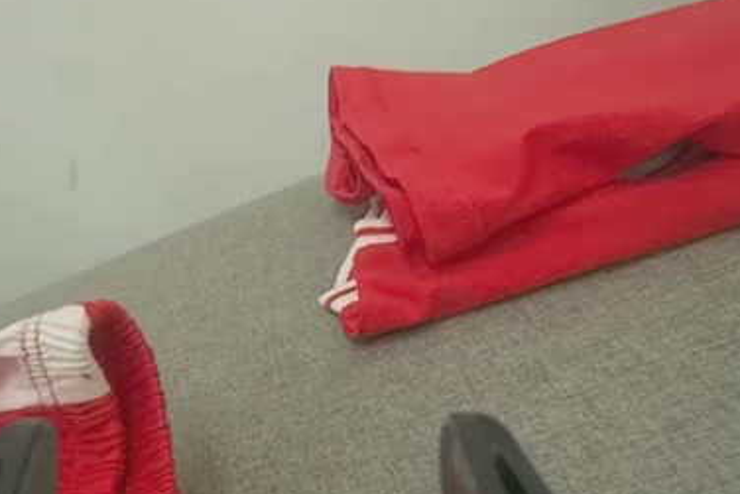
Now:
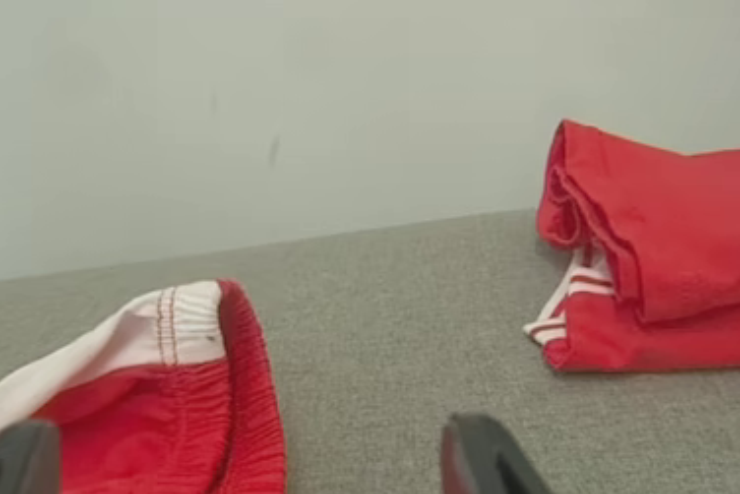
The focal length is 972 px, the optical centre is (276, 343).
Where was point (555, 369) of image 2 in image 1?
[354, 337]
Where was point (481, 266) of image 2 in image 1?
[278, 244]
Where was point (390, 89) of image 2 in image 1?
[166, 80]
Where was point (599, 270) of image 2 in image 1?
[384, 218]
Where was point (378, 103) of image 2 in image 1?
[158, 97]
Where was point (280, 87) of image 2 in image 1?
[49, 106]
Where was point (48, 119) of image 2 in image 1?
out of view
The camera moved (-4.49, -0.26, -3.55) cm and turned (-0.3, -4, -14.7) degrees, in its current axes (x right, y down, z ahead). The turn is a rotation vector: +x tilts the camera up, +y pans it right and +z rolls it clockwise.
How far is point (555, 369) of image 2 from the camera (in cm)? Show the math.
Match in image 1: (354, 337)
Lens distortion: small
Without the rotation = (354, 337) rotated by (0.3, 4, 14.7) degrees = (422, 361)
Parallax in x = 422 - 555 = -133 px
Pixels from centre = 422 - 276 = 146 px
Depth = (focal length * move right - pixels from centre * move ahead) / parallax = (972 * (-4.49) - 146 * (-3.55)) / (-133) = (-4364.28 - (-518.3)) / (-133) = -3845.98 / (-133) = 28.9 cm
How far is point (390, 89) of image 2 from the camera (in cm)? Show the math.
Match in image 1: (166, 80)
Lens distortion: small
Without the rotation = (166, 80) rotated by (0.3, 4, 14.7) degrees = (304, 65)
Parallax in x = 304 - 390 = -86 px
Pixels from centre = 304 - 276 = 28 px
Depth = (focal length * move right - pixels from centre * move ahead) / parallax = (972 * (-4.49) - 28 * (-3.55)) / (-86) = (-4364.28 - (-99.4)) / (-86) = -4264.88 / (-86) = 49.6 cm
